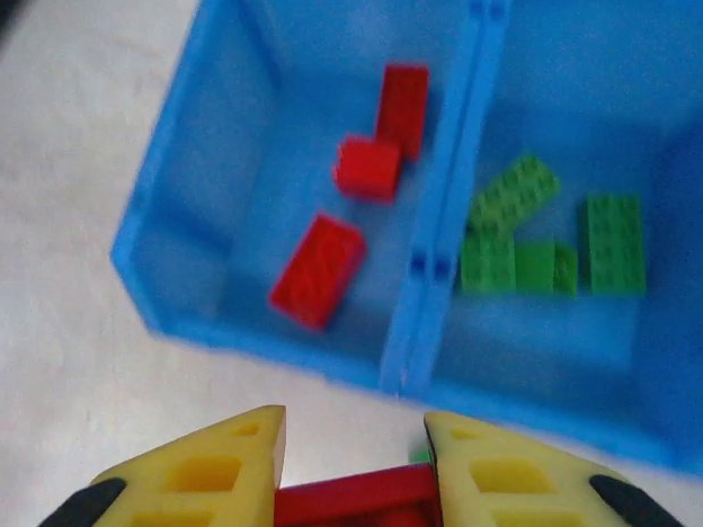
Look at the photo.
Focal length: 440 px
Query: Is pixel (x=638, y=42) set back farther from the camera than the held red lego at (x=354, y=505)? True or false?
Result: true
Query: What's the straight distance from the held red lego at (x=354, y=505) over to pixel (x=473, y=302)? A rough figure will do.
Result: about 24cm
Query: At what distance from the camera does pixel (x=34, y=437) appear? A rough figure will do.
Result: about 31cm
Query: Which one is closer to the lens, pixel (x=334, y=142) or pixel (x=643, y=464), in this image?
Result: pixel (x=643, y=464)
Query: Estimate how far from the lens pixel (x=285, y=250) is. A rough figure will do.
Result: about 32cm
Query: Camera-to-pixel (x=473, y=302) range? A rough figure will do.
Result: about 30cm
